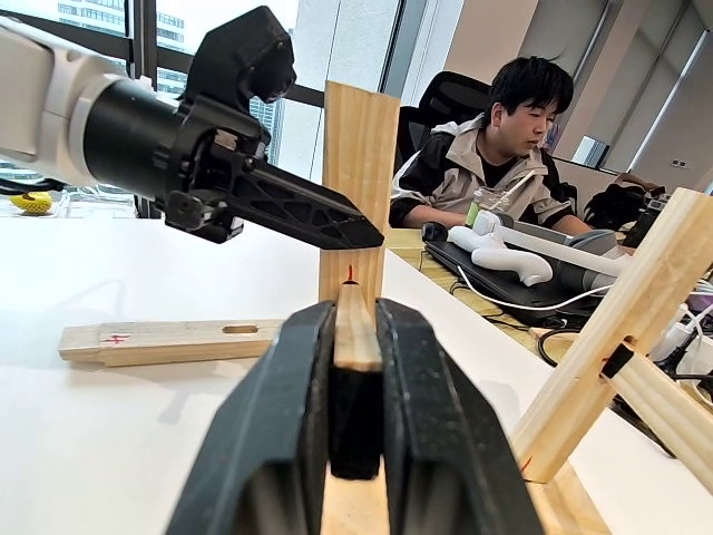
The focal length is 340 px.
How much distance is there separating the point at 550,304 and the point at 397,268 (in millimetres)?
255

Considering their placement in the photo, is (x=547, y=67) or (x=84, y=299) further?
(x=547, y=67)

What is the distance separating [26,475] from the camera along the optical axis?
0.189m

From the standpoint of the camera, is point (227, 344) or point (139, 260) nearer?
point (227, 344)

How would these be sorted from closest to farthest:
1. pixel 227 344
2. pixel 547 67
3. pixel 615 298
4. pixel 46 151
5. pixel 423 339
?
pixel 423 339
pixel 46 151
pixel 615 298
pixel 227 344
pixel 547 67

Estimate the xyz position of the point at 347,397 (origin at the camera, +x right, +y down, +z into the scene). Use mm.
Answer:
(-2, 24, 73)

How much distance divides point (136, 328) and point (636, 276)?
0.359m

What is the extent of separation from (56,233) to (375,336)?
50.4 cm

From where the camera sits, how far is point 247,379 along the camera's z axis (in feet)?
0.220

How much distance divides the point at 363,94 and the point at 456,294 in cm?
43.1

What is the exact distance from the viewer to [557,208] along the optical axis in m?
1.181

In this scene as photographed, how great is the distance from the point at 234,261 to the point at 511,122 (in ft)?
3.046

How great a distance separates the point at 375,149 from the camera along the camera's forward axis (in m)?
0.180

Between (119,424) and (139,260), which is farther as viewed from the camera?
(139,260)

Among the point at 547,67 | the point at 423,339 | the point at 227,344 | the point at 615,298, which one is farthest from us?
the point at 547,67

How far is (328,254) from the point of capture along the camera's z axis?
18.1 centimetres

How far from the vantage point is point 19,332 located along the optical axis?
0.274 metres

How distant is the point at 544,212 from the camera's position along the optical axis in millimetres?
1192

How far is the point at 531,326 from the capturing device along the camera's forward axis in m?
0.523

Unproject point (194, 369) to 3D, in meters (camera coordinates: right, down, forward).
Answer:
(-0.136, 0.068, 0.286)

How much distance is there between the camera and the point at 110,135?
0.170 metres

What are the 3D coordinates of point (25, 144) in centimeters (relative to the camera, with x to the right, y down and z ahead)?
(-16.6, -7.2, 16.7)

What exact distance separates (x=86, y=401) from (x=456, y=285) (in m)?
0.508
